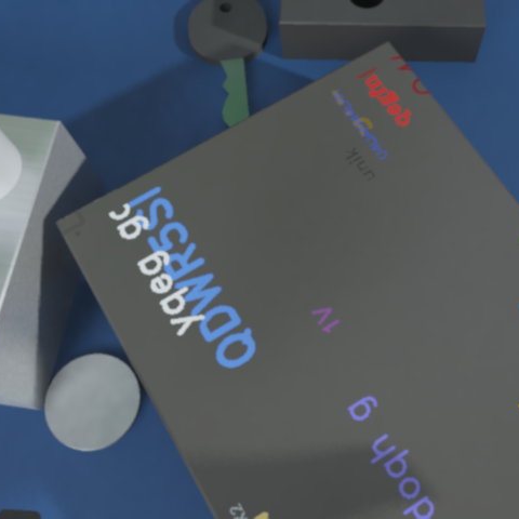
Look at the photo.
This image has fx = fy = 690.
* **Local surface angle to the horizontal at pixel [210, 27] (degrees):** 0 deg
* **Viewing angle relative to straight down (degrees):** 21 deg
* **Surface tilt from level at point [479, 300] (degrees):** 0 deg
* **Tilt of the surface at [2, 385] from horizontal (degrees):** 90 deg
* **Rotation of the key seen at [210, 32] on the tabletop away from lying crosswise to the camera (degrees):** 85 deg
